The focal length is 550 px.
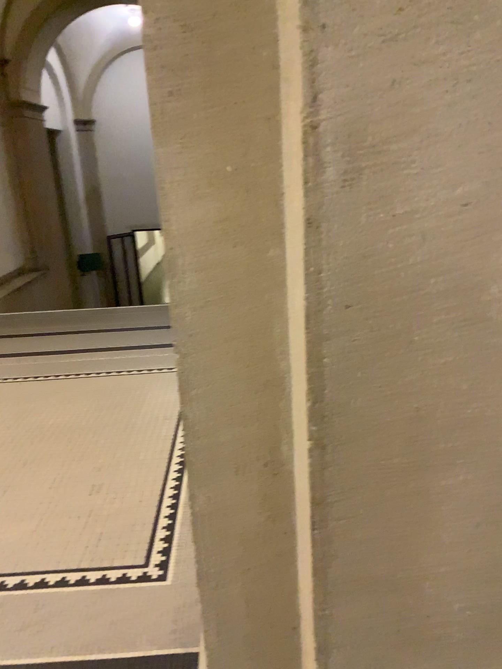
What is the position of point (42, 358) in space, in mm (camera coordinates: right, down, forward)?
(-1803, 268, 4801)

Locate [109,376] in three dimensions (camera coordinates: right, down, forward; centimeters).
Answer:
(-109, 38, 431)

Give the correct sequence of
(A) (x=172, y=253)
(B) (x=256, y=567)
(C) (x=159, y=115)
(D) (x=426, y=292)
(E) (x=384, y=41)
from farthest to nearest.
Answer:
(B) (x=256, y=567)
(A) (x=172, y=253)
(C) (x=159, y=115)
(D) (x=426, y=292)
(E) (x=384, y=41)

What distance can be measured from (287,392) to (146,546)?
5.59 ft

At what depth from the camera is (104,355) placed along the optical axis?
4754 millimetres

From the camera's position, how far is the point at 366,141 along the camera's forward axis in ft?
2.02

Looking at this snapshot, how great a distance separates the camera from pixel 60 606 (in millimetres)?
2051

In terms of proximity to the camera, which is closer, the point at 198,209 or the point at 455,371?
the point at 455,371

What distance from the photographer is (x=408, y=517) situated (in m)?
0.76

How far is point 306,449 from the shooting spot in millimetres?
825

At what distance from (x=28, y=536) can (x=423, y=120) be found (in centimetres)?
248

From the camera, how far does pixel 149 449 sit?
3156 millimetres

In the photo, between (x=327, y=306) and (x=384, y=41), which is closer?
(x=384, y=41)

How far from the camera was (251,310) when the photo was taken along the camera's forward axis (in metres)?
0.86

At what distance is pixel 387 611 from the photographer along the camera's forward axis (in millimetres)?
810

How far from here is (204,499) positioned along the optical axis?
3.12ft

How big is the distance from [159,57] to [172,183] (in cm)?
16

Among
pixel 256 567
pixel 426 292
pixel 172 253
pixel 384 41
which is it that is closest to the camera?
pixel 384 41

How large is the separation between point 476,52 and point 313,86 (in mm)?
174

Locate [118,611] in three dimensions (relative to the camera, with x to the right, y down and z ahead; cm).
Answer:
(-48, 103, 201)

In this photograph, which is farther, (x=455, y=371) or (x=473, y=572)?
(x=473, y=572)

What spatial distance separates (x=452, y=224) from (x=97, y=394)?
3.65 m

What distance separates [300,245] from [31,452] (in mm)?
2947
